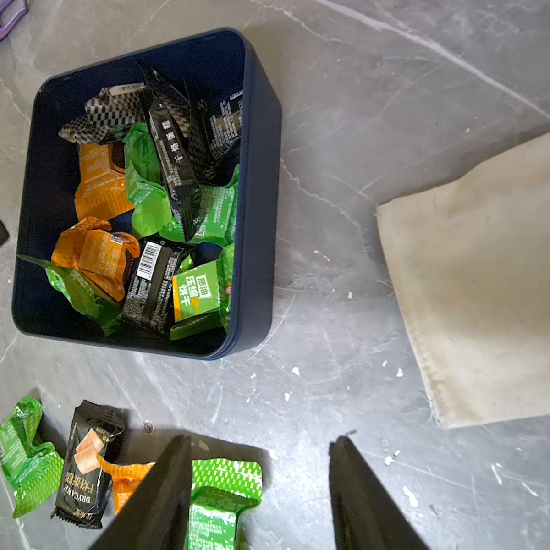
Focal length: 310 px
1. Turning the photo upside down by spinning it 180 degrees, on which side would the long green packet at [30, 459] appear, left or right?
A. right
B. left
A.
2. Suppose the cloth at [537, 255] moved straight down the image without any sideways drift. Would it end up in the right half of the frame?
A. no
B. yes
B.
